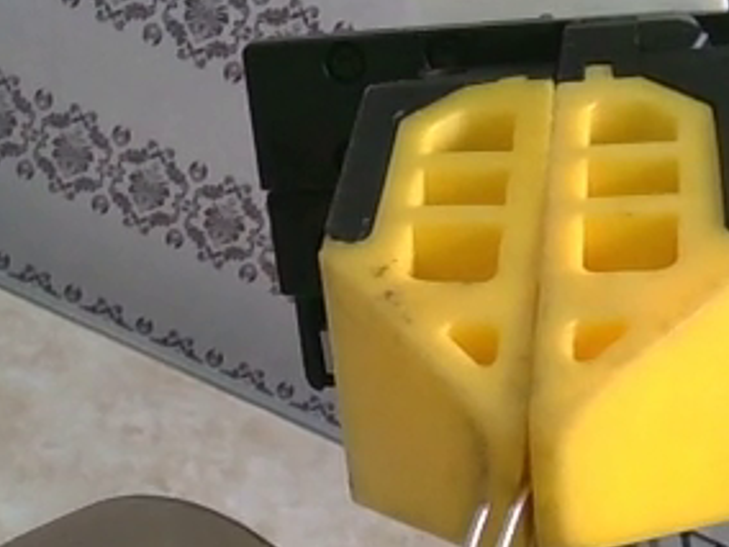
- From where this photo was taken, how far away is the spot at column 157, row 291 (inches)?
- The spot at column 157, row 291 sits 30.6in from the camera.
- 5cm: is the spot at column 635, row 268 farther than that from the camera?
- Yes.
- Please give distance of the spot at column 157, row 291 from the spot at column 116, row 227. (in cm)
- Measured in 3D, the distance from the spot at column 157, row 291 to the spot at column 116, row 227 is 5.6cm.
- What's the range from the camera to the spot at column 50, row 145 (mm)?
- From the lens, the spot at column 50, row 145 is about 749mm away.
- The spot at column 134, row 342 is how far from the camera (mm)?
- The spot at column 134, row 342 has a depth from the camera of 730mm.
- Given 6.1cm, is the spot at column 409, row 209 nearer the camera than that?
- No.
